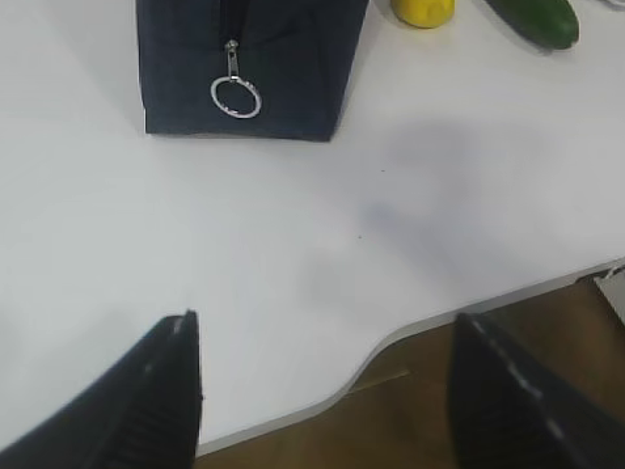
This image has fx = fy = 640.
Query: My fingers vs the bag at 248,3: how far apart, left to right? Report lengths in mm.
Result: left by 40 millimetres
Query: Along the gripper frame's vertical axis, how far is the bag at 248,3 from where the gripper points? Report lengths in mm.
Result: up by 41 millimetres
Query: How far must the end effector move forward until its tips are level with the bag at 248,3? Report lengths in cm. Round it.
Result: 27 centimetres
